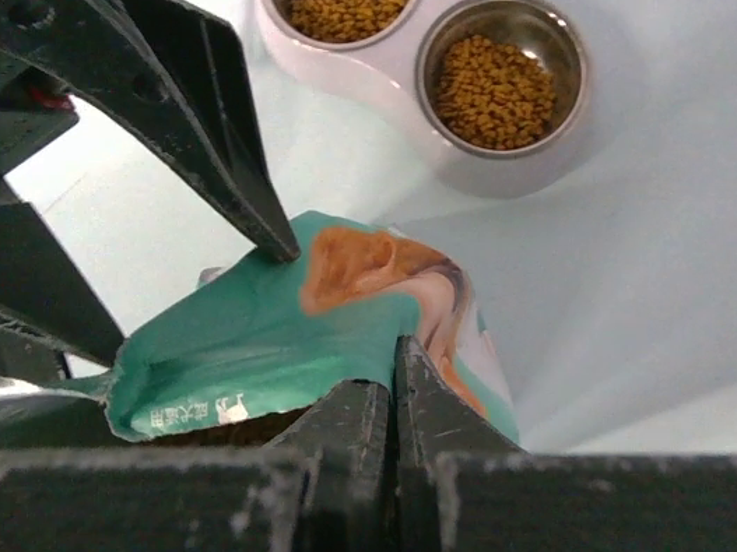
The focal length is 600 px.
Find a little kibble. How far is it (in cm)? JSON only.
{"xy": [495, 98], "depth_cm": 47.2}
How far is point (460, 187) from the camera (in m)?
0.497
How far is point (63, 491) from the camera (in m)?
0.034
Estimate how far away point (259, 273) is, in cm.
19.5
